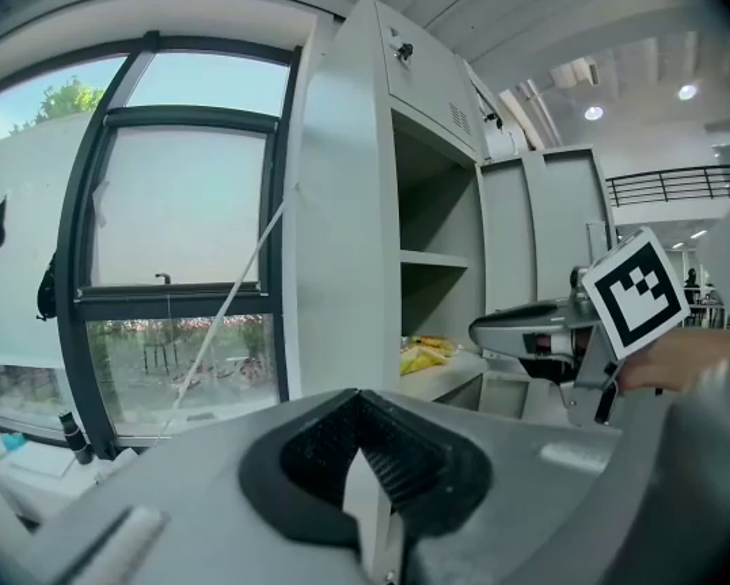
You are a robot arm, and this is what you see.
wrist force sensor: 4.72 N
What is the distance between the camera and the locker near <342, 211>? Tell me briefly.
Roughly 31.1 centimeters.
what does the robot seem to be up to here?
working at an open cabinet
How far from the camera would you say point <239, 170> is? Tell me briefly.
Point <239, 170> sits about 73.0 centimeters away.
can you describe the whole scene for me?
it's a fisheye view of a bright indoor space, with a gripper in the foreground and another gripper-like device carrying a black and white square marker on the right. a tall pale cabinet stands open in the middle with something yellow on one of its shelves. there's a large dark-framed window on the left, and a railing and ceiling lights off to the upper right.
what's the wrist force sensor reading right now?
4.72 N
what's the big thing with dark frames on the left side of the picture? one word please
window
